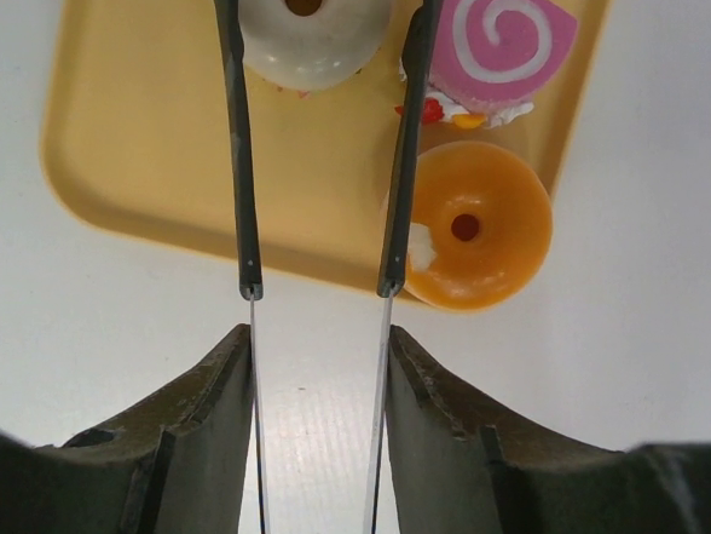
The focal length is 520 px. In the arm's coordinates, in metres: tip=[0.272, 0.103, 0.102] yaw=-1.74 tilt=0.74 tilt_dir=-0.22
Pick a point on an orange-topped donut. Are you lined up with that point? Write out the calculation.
Orange-topped donut: pixel (480, 214)
Going straight down, the gripper lands at: (312, 281)
Error right in the image ≈ 0.068 m
Error up in the image ≈ 0.031 m
Image right, in the arm's axes = (cos(yaw), sin(yaw)) = (cos(-1.74), sin(-1.74)) = (-0.168, -0.986)
Image up, in the arm's axes = (-sin(yaw), cos(yaw)) = (0.986, -0.168)
Move = error right · image right + error up · image up = 0.068 · (-0.168, -0.986) + 0.031 · (0.986, -0.168) = (0.019, -0.072) m
Target = tip + move = (0.272, 0.103) + (0.019, -0.072) = (0.291, 0.031) m
Length of the move = √(0.019² + (-0.072)²) = 0.074 m
Lined up (within 0.02 m)? 0.074 ≥ 0.02, so no
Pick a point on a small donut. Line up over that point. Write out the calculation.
Small donut: pixel (312, 26)
Going straight down, the gripper lands at: (312, 281)
Error right in the image ≈ 0.000 m
Error up in the image ≈ 0.101 m
Image right, in the arm's axes = (cos(yaw), sin(yaw)) = (cos(-1.74), sin(-1.74)) = (-0.168, -0.986)
Image up, in the arm's axes = (-sin(yaw), cos(yaw)) = (0.986, -0.168)
Move = error right · image right + error up · image up = 0.000 · (-0.168, -0.986) + 0.101 · (0.986, -0.168) = (0.100, -0.017) m
Target = tip + move = (0.272, 0.103) + (0.100, -0.017) = (0.372, 0.086) m
Length of the move = √(0.100² + (-0.017)²) = 0.101 m
Lined up to begin with (within 0.02 m)? 0.101 ≥ 0.02, so no
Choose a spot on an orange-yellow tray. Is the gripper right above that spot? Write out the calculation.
Orange-yellow tray: pixel (134, 142)
Going straight down, the gripper lands at: (312, 281)
Error right in the image ≈ -0.077 m
Error up in the image ≈ 0.061 m
Image right, in the arm's axes = (cos(yaw), sin(yaw)) = (cos(-1.74), sin(-1.74)) = (-0.168, -0.986)
Image up, in the arm's axes = (-sin(yaw), cos(yaw)) = (0.986, -0.168)
Move = error right · image right + error up · image up = -0.077 · (-0.168, -0.986) + 0.061 · (0.986, -0.168) = (0.073, 0.066) m
Target = tip + move = (0.272, 0.103) + (0.073, 0.066) = (0.345, 0.169) m
Length of the move = √(0.073² + 0.066²) = 0.098 m
Lined up (within 0.02 m)? 0.098 ≥ 0.02, so no
